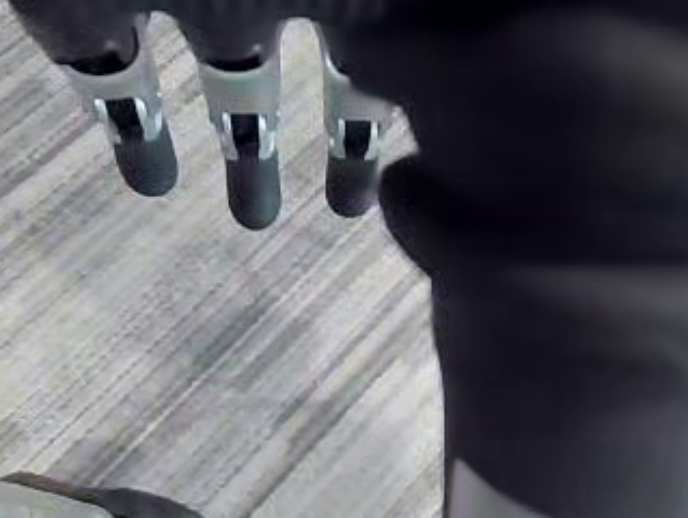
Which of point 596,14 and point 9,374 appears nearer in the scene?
point 596,14

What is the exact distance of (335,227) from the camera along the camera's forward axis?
62.4 centimetres

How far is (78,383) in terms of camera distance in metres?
0.553

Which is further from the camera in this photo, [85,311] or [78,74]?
[85,311]

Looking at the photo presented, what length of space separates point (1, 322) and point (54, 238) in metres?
0.084

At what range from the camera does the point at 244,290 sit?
597 millimetres

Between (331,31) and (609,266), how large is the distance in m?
0.041

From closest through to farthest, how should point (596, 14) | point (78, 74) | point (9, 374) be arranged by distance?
point (596, 14), point (78, 74), point (9, 374)

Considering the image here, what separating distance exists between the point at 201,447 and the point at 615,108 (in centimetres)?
56.9

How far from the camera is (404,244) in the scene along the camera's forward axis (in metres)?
0.077

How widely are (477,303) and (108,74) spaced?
0.412 ft

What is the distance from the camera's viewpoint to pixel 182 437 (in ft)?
1.873

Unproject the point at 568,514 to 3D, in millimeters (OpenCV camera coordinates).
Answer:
(25, 29, 72)

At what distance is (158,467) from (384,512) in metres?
0.216

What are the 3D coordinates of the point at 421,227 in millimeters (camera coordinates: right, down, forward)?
(8, -3, 72)

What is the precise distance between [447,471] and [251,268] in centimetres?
52.3

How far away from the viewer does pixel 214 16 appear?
0.096 metres

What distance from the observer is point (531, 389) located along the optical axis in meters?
0.070

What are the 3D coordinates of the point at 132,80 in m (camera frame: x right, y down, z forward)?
(-0.055, -0.046, 0.170)

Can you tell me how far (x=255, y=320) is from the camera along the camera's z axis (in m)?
0.597

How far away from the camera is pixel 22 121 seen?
0.565 meters

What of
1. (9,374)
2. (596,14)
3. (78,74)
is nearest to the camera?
(596,14)

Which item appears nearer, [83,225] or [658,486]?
[658,486]
